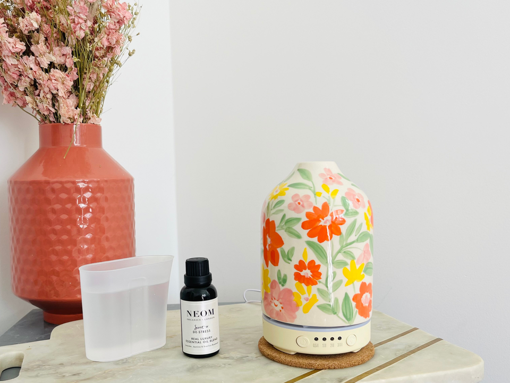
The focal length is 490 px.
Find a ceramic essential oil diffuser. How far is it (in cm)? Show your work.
Pixel: (317, 263)
Edges: (316, 162), (317, 353)
Size in the image = sqrt((317 - 316)**2 + (353 - 162)**2) = 191 px
True size ~ 16.0 cm
Depth = focal length * true size / size in the image = 490 * 16.0 / 191 = 41.0 cm
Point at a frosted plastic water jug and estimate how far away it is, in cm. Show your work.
Pixel: (125, 306)
Edges: (103, 360), (144, 257)
Size in the image = sqrt((144 - 103)**2 + (360 - 257)**2) = 111 px
True size ~ 10.4 cm
Depth = focal length * true size / size in the image = 490 * 10.4 / 111 = 45.9 cm
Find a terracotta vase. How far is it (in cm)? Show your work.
Pixel: (67, 217)
Edges: (47, 321), (86, 125)
Size in the image = sqrt((86 - 47)**2 + (321 - 125)**2) = 200 px
True size ~ 22.4 cm
Depth = focal length * true size / size in the image = 490 * 22.4 / 200 = 54.9 cm
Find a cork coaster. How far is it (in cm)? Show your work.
Pixel: (317, 358)
Edges: (261, 353), (372, 357)
Size in the image = sqrt((372 - 261)**2 + (357 - 353)**2) = 111 px
True size ~ 9.3 cm
Depth = focal length * true size / size in the image = 490 * 9.3 / 111 = 41.1 cm
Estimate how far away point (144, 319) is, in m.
0.468
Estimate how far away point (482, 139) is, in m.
0.577
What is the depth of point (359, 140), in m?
0.652
